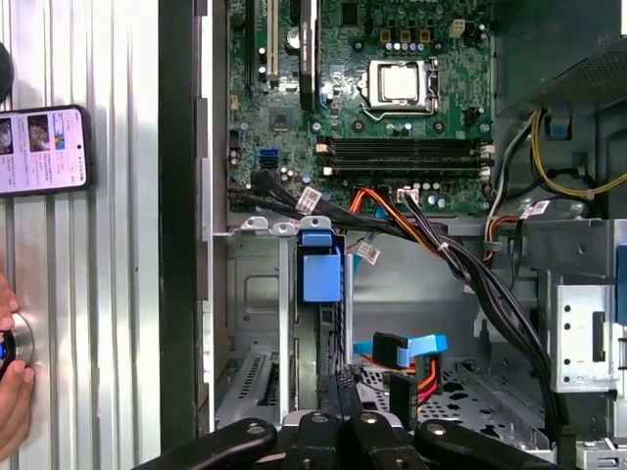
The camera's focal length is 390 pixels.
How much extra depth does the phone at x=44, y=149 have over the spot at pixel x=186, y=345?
It's 156 mm farther away.
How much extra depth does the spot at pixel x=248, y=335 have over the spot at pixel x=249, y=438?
It's 272 mm farther away.
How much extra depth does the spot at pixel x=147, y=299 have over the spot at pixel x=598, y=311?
It's 157 mm farther away.
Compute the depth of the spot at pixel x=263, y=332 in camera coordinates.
370 mm.
